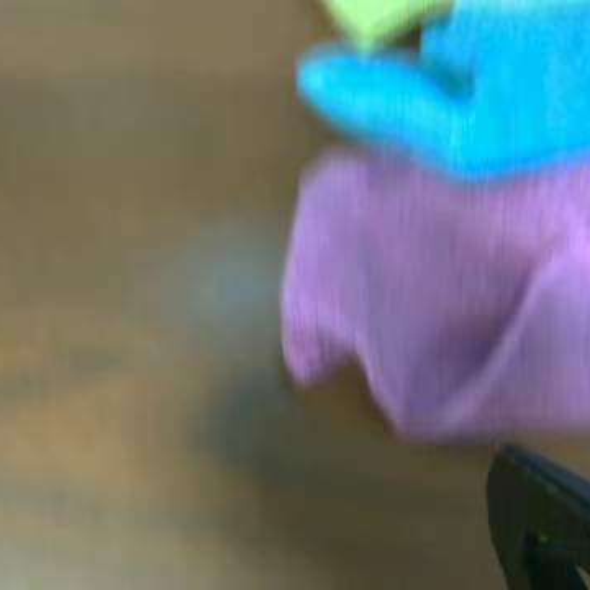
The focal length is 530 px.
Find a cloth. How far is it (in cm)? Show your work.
Location: (461, 281)
Opposite edges: (512, 179), (529, 429)
Span in pixels = sqrt((529 - 512)**2 + (429 - 179)**2) = 251 px
Physical span ~ 11.5 cm
Distance from the camera = focal length * physical span / span in pixels = 530 * 11.5 / 251 = 24.3 cm
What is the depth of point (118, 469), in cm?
21.4
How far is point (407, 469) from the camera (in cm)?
21.3
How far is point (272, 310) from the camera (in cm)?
24.6
